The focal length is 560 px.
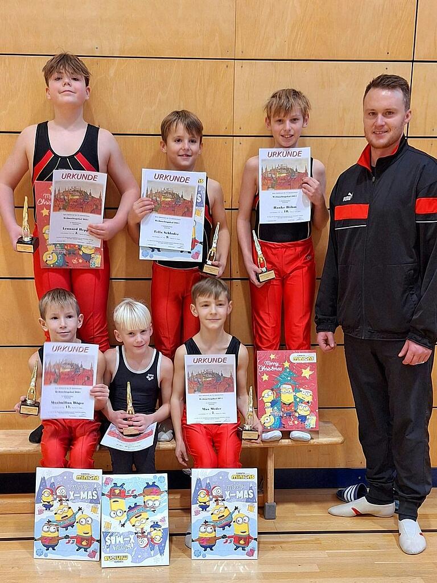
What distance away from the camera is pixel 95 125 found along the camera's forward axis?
8.25 feet

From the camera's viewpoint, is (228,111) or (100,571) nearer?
(100,571)

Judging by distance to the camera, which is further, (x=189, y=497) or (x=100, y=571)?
(x=189, y=497)

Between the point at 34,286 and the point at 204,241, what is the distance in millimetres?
835

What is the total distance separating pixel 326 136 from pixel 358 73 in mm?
310

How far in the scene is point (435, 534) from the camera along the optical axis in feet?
7.70

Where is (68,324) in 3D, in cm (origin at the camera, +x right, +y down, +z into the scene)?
(-62, 14, 230)

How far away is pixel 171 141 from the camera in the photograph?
7.80 ft

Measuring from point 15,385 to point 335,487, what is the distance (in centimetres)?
164

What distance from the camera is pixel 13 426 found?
2666 millimetres

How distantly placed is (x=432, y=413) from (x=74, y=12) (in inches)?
98.8

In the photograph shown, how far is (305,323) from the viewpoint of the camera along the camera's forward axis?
253cm

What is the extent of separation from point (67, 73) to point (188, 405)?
1.45 metres

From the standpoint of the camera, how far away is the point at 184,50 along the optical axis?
2480 mm

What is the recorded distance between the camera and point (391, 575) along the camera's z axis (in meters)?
2.07

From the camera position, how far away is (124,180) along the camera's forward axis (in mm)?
2457

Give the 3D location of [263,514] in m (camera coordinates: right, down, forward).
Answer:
(0.20, 1.00, 2.50)

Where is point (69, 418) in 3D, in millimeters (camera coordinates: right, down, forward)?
(-605, 518, 2270)

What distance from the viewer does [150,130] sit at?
2.53m

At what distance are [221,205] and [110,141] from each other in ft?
1.82

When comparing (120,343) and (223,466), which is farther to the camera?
(120,343)
